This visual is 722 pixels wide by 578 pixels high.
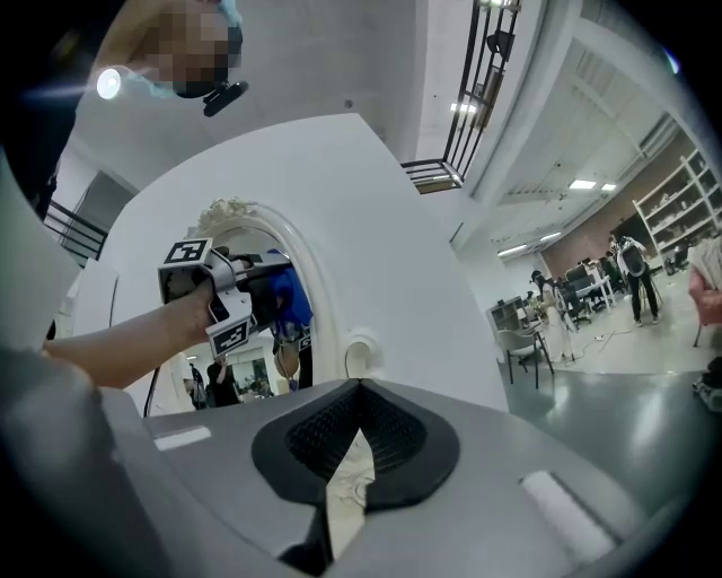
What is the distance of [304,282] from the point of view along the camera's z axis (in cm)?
26.6

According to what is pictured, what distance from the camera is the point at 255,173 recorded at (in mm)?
454

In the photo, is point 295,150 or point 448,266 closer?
point 448,266

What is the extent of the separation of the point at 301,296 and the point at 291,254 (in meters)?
0.084

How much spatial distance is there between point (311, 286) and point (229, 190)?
1.763 feet

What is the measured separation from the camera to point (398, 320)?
27.6 cm

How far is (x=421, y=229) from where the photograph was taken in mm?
328

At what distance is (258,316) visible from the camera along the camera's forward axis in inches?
8.93

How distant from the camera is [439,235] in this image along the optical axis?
0.322 metres

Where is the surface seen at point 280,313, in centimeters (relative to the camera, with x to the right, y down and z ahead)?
(-12.9, 3.4, 25.9)

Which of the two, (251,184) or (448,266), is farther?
(251,184)

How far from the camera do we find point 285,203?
380 millimetres

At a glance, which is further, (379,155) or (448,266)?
(379,155)

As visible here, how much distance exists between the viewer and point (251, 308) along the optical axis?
0.629 feet

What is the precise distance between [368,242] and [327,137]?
0.498m

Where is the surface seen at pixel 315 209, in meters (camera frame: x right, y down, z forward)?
(-0.105, -0.191, 0.364)

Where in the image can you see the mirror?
(264,326)

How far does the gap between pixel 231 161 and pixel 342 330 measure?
86.0cm
